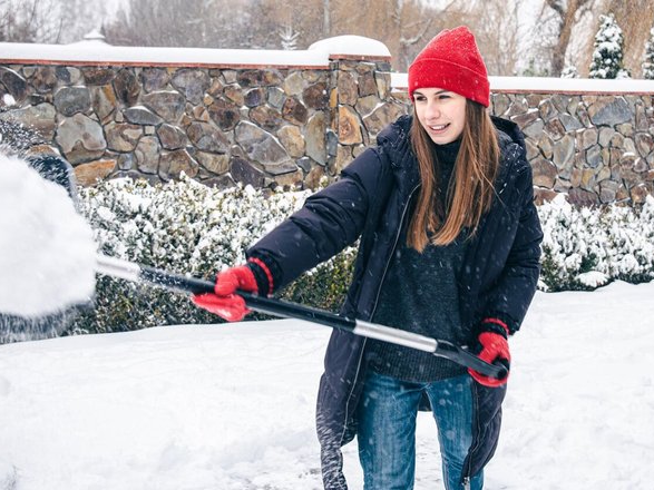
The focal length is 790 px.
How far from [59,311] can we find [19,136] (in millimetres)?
5550

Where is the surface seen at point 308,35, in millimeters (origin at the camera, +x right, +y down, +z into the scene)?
(-678, -7532, 28290)

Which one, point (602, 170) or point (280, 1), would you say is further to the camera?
point (280, 1)

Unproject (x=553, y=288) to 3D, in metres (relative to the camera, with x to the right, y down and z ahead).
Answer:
(2.07, 0.40, 7.19)

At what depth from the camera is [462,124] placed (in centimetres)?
228

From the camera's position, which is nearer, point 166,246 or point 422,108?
point 422,108

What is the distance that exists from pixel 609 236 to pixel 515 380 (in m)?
3.39

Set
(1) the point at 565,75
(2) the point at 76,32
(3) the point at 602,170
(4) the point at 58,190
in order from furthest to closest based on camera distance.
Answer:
(2) the point at 76,32, (1) the point at 565,75, (3) the point at 602,170, (4) the point at 58,190

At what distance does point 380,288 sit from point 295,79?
6244 millimetres

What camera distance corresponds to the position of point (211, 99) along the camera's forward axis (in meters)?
8.00

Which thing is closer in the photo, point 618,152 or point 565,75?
point 618,152

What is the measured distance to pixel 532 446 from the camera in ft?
12.6

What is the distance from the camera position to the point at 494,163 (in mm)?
2280

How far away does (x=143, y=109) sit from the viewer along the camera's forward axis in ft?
25.6

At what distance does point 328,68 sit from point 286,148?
0.93 meters

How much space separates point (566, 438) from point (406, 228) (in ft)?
7.16

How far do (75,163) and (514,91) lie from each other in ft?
16.0

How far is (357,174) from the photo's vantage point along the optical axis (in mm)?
2159

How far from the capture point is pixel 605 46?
12975 millimetres

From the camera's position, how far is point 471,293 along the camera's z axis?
228cm

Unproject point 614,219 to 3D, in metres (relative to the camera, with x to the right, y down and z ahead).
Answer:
(2.90, -0.25, 7.91)

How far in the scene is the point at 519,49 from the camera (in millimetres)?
28022

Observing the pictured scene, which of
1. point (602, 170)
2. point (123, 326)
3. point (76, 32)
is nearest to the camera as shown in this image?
point (123, 326)
